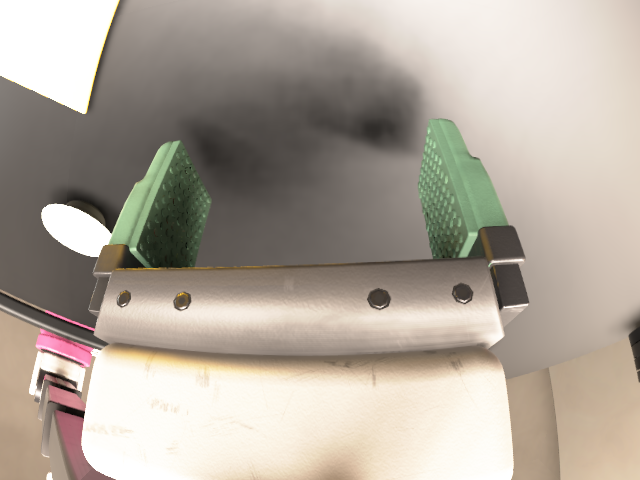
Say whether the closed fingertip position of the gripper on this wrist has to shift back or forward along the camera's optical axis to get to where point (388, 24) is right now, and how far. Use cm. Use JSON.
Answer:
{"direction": "back", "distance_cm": 3.4}

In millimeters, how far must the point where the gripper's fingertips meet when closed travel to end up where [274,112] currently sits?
25

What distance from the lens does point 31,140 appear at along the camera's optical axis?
12.7 centimetres

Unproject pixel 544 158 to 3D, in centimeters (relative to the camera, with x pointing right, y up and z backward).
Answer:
(11.8, 4.3, -13.8)

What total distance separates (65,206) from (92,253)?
5.5 centimetres

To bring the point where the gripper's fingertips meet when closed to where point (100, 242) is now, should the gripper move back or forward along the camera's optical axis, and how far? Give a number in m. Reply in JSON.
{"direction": "forward", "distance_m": 0.056}

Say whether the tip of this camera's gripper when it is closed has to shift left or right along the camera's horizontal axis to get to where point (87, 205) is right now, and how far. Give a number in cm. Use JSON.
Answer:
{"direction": "left", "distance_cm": 14.5}

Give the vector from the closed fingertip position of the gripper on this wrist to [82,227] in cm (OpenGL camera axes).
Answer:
(-14.6, -2.4, -4.1)

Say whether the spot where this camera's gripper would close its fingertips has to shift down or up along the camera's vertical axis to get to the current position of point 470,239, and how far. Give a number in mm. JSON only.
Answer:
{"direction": "down", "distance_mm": 32}

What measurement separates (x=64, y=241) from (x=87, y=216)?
5.3 centimetres

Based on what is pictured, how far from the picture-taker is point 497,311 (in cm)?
5.9

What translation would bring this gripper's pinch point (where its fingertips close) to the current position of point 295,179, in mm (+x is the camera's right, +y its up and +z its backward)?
(-7, -1, -34)

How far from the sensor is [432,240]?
4.51 inches

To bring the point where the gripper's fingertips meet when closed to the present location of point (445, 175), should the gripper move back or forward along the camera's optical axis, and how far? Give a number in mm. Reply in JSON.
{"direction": "back", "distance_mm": 34}

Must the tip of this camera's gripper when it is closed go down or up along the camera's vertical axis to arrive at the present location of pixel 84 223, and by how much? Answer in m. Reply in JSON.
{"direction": "down", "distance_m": 0.021}

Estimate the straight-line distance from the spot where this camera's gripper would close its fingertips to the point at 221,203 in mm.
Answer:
71

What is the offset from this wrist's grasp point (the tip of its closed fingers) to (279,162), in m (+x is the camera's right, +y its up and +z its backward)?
(-0.014, 0.006, -0.024)

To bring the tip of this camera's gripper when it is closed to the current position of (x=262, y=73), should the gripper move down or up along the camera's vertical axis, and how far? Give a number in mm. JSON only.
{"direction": "up", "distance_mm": 32}

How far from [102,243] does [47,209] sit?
46 millimetres

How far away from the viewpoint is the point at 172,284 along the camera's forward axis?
70 millimetres
